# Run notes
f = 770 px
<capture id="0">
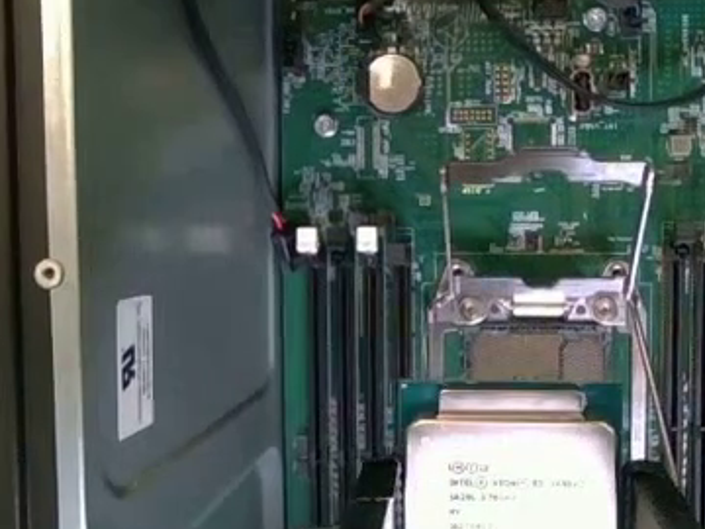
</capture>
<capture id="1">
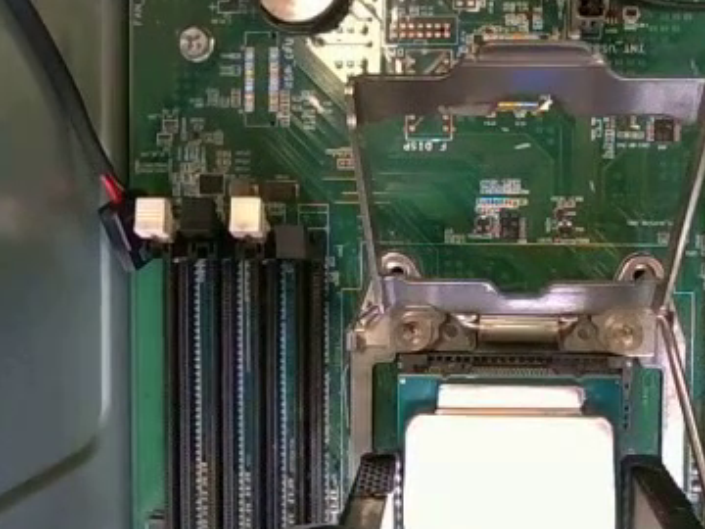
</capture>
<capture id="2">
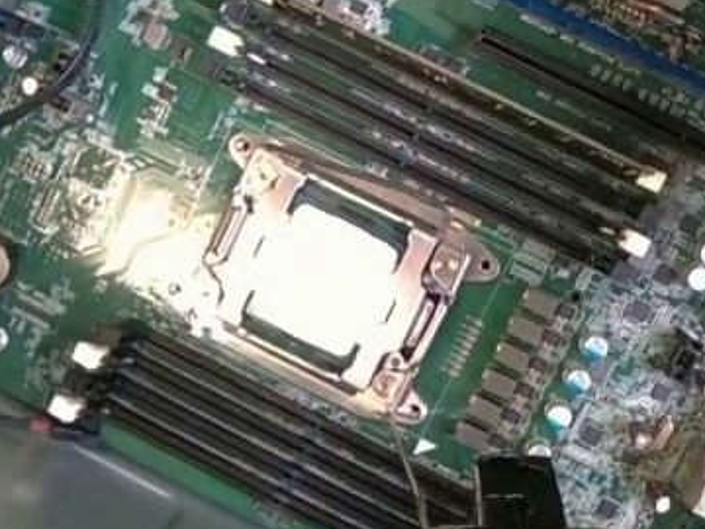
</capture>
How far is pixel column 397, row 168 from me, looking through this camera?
26.2 centimeters

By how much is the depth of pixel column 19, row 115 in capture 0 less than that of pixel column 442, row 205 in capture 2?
13.1 centimeters

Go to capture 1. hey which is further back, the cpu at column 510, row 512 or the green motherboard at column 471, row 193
the green motherboard

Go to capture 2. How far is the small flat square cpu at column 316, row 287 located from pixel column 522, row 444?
9.0 centimeters

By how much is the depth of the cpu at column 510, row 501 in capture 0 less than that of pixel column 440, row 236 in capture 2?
11.9 centimeters

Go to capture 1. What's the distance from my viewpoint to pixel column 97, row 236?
17.7 centimeters

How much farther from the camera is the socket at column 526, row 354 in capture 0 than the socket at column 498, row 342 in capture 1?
9.4 centimeters

